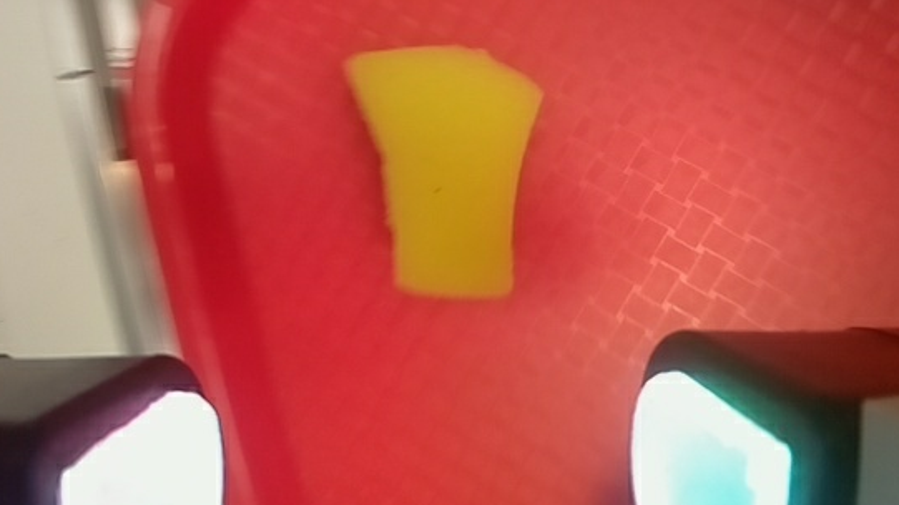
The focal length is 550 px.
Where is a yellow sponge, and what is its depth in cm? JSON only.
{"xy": [446, 173], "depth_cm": 16.6}
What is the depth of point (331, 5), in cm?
17.3
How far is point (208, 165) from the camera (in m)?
0.174
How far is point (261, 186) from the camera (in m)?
0.176
